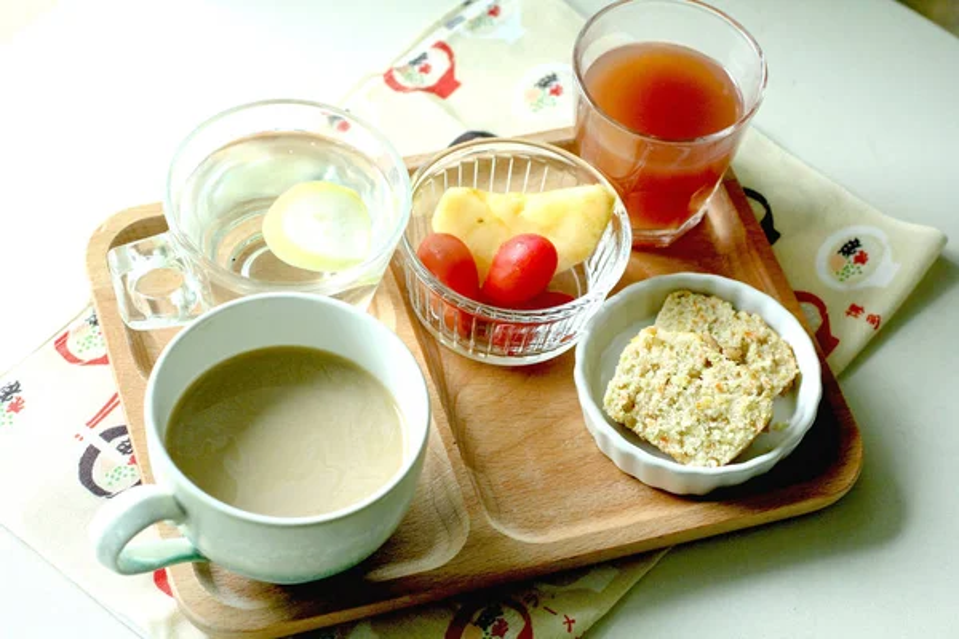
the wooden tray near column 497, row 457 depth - 63.7 cm.
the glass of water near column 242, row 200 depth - 68.0 cm.
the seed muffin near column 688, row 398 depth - 63.2 cm.
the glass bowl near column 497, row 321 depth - 64.7 cm.
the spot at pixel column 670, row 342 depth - 64.6 cm.
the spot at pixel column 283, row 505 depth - 55.7 cm.
